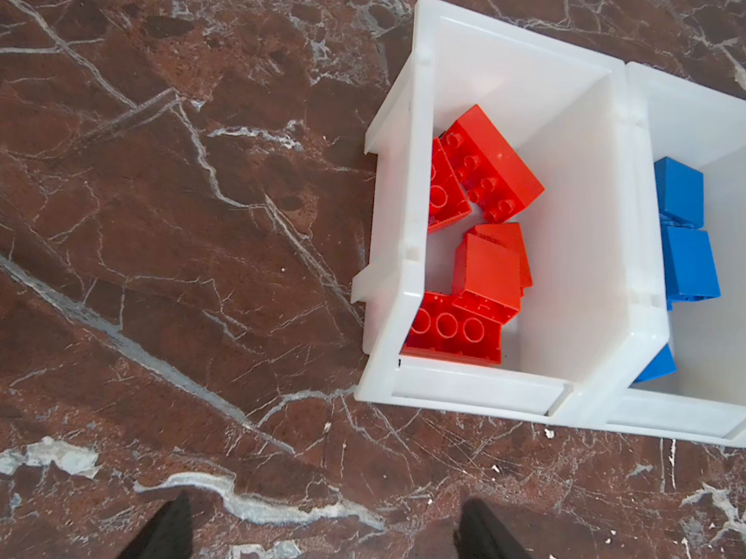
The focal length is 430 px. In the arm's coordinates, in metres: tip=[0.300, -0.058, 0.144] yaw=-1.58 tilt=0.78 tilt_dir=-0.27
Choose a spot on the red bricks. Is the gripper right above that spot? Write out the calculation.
Red bricks: at (490, 175)
Spot straight below the gripper: (257, 460)
Gap right in the image: about 0.125 m
Gap up in the image: about 0.146 m
Image right, in the arm's axes = (cos(yaw), sin(yaw)) = (cos(-1.58), sin(-1.58)) = (-0.009, -1.000)
Image up, in the arm's axes = (-sin(yaw), cos(yaw)) = (1.000, -0.009)
Move = gap right * image right + gap up * image up = 0.125 * (-0.009, -1.000) + 0.146 * (1.000, -0.009) = (0.145, -0.126) m
New position = tip + move = (0.300, -0.058) + (0.145, -0.126) = (0.445, -0.184) m
Length of the move = sqrt(0.145^2 + (-0.126)^2) = 0.192 m
Lined up (within 0.02 m)? 0.192 >= 0.02, so no
